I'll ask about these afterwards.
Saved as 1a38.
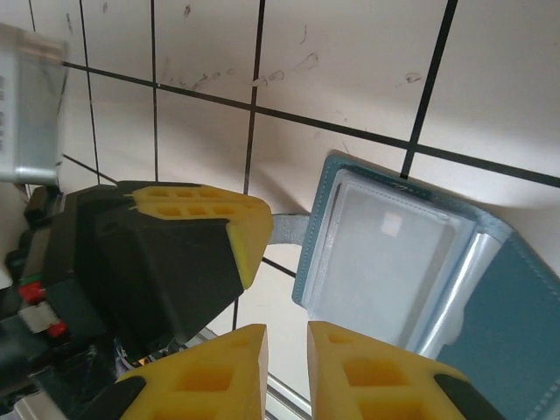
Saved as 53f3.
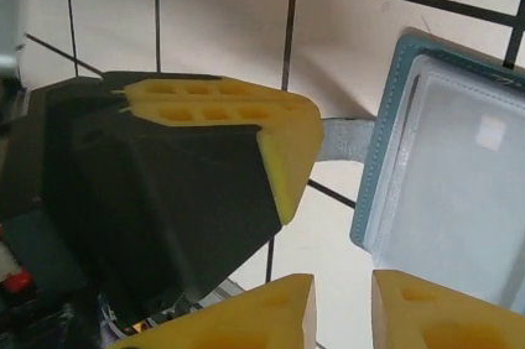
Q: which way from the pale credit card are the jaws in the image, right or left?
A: left
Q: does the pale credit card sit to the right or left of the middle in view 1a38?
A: right
